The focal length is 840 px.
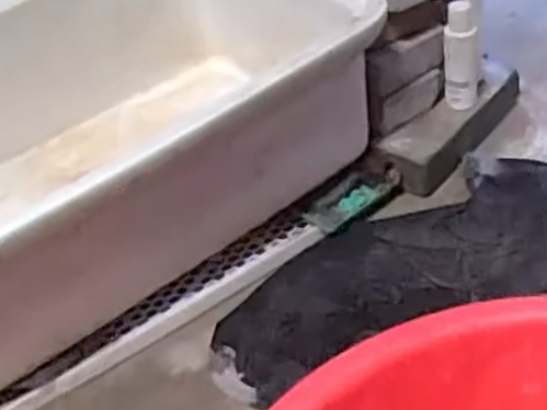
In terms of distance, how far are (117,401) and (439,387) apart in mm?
442

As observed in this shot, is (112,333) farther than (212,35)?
No

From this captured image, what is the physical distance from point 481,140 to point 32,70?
1.794ft

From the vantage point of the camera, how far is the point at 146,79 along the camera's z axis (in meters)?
1.112

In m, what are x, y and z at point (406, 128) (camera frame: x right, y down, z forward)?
(0.158, -0.090, 0.986)

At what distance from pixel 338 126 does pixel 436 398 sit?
1.669 ft

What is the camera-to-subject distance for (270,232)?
3.120 feet

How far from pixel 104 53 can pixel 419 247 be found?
1.523 ft

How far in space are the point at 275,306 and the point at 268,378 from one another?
0.287ft

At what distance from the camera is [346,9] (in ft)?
2.888

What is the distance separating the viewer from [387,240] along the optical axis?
92.4cm

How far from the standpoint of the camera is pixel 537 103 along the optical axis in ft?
3.593

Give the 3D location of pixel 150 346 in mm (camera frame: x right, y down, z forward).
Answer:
(-123, 144, 858)

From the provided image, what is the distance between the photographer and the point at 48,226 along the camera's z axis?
70.3cm

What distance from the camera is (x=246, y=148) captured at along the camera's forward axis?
832mm

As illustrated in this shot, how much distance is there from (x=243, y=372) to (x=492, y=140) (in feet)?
1.429

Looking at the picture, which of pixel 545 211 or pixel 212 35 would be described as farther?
pixel 212 35

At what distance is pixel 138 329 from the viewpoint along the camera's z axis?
87.3 centimetres

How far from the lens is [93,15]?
1.030 meters

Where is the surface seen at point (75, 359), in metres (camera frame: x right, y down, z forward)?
(-0.192, 0.151, 0.829)
